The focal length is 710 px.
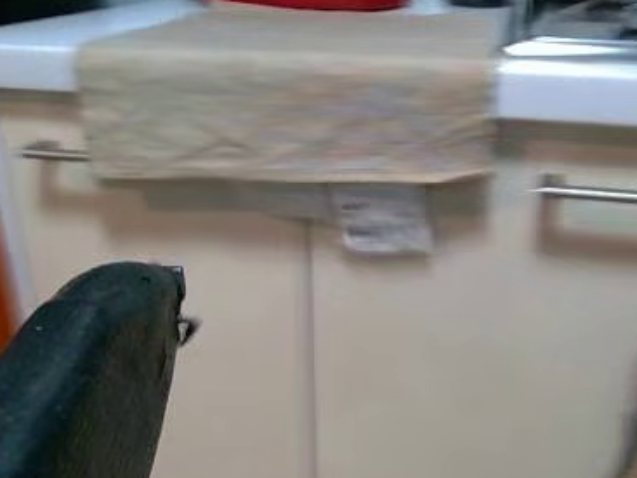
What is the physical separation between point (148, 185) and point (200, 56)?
124 millimetres

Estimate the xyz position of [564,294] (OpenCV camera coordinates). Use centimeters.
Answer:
(18.6, 4.2, 51.7)

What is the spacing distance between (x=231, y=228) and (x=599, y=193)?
0.28 metres

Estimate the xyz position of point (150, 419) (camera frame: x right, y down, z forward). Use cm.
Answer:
(-2.1, 2.3, 9.0)

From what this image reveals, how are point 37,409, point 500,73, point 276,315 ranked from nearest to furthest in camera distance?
point 37,409 < point 500,73 < point 276,315

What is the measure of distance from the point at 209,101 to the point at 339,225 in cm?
13.3

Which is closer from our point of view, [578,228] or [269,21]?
[578,228]

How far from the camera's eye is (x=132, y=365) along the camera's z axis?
8.1cm

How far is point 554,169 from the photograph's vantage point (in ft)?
1.58

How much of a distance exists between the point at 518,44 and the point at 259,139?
7.80 inches

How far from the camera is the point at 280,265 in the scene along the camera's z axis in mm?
575

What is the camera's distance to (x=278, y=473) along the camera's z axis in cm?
66.6

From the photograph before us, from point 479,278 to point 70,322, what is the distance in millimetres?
482

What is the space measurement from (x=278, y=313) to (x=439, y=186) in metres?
0.18

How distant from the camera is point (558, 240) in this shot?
503 millimetres

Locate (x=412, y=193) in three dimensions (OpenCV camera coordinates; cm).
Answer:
(6.8, -3.3, 50.4)

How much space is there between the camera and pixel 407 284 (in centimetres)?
55.2

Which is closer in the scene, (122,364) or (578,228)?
(122,364)

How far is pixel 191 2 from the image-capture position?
2.827 feet

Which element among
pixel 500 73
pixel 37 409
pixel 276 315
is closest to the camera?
pixel 37 409

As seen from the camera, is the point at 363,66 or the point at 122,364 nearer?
the point at 122,364

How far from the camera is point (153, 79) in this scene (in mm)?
520

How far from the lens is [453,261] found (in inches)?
20.95
